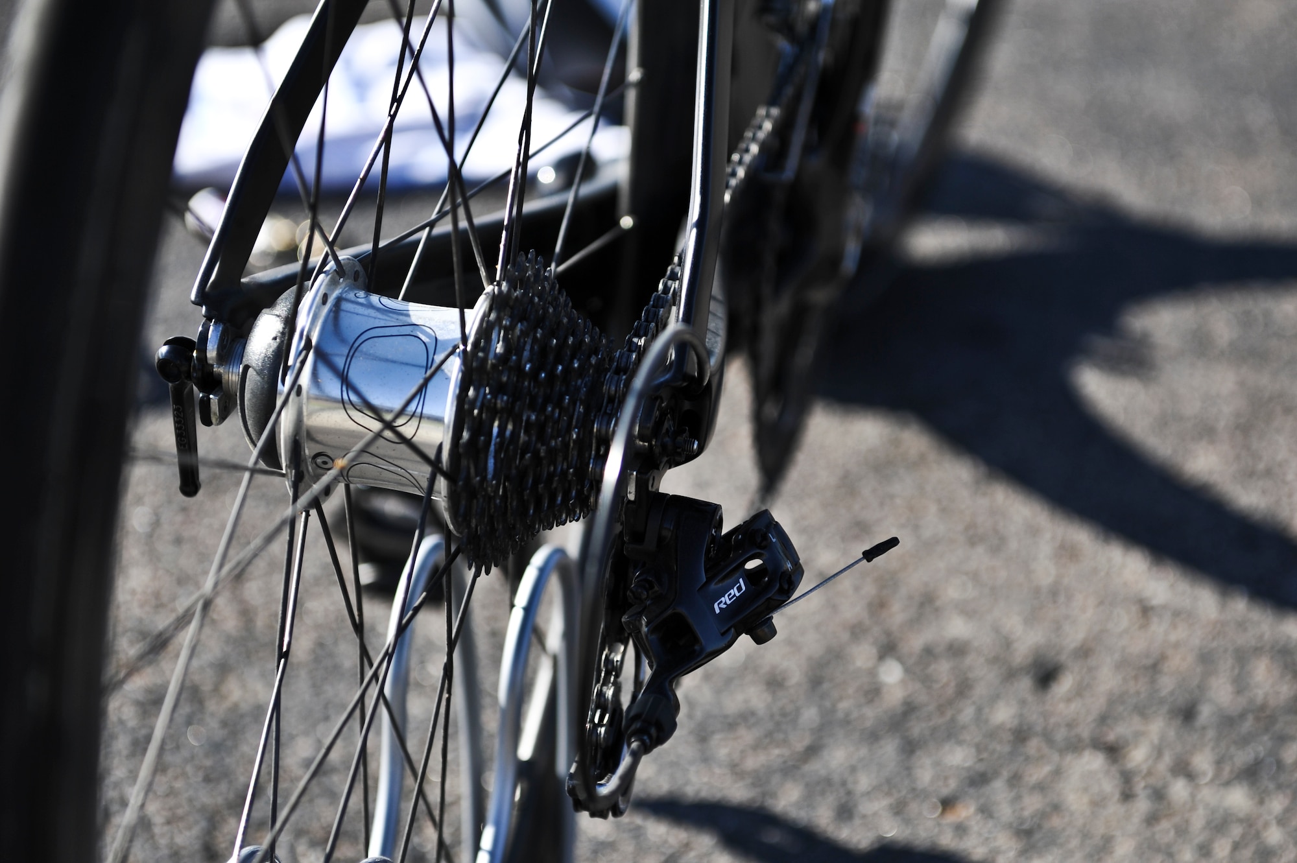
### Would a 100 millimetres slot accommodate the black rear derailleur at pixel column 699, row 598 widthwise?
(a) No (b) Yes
b

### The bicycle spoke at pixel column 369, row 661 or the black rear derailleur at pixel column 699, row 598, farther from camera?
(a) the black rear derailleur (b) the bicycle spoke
b

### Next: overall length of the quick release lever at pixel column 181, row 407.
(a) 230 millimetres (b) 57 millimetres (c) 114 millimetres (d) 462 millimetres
b

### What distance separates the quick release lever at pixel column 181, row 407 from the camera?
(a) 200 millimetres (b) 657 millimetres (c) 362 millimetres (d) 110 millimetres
b

